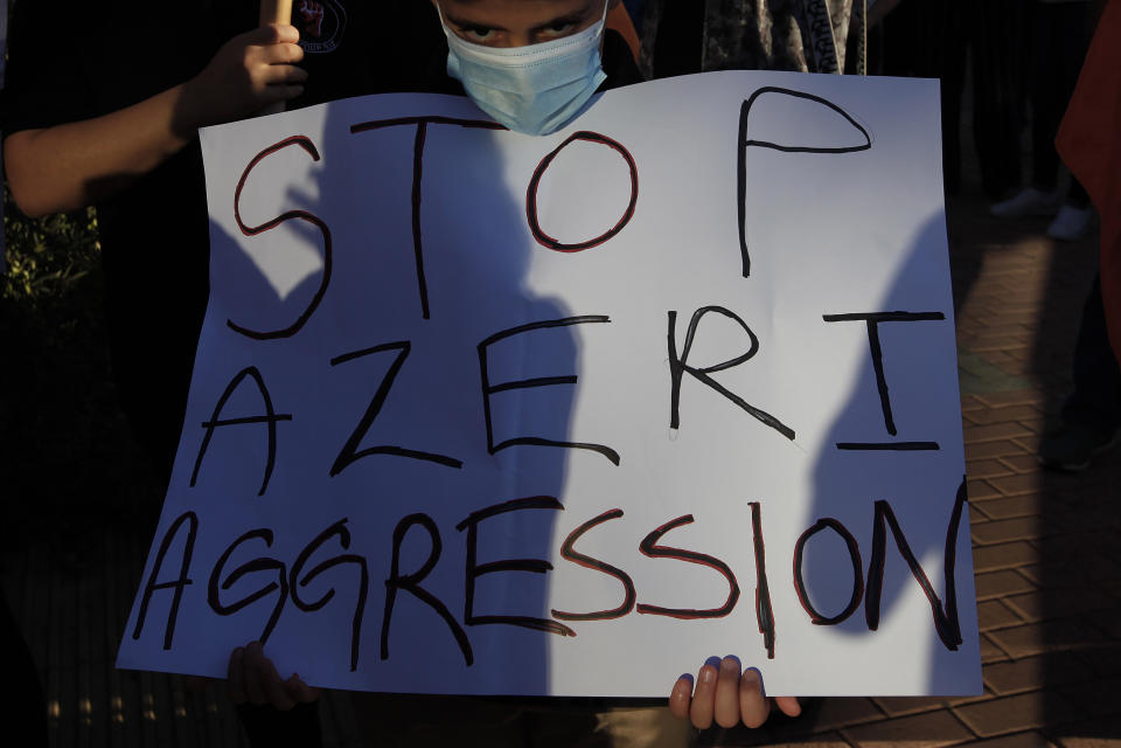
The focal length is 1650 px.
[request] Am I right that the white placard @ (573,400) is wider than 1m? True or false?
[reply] false
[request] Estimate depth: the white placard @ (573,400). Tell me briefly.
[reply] From where the picture was taken, the white placard @ (573,400) is about 1.34m away.
